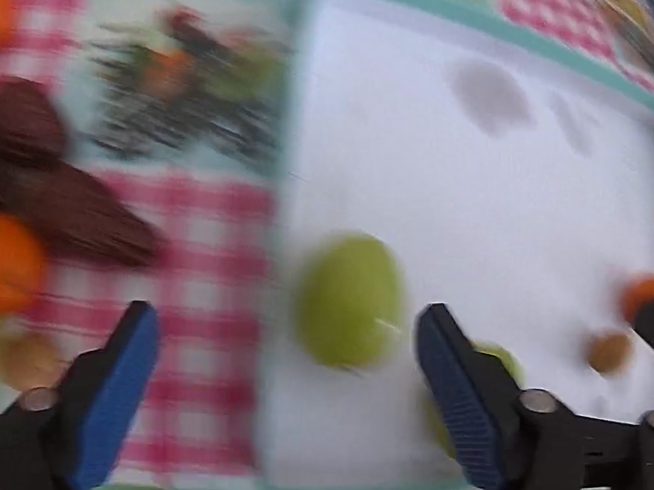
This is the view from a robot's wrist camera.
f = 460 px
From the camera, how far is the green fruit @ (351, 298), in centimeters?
Depth: 14.7 centimeters.

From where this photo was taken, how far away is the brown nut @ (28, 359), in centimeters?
13.3 centimeters or so.

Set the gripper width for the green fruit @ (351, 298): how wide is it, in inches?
I'd say 1.5 inches.

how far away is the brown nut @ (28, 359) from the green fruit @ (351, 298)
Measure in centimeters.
About 11.4 centimeters, straight-line.

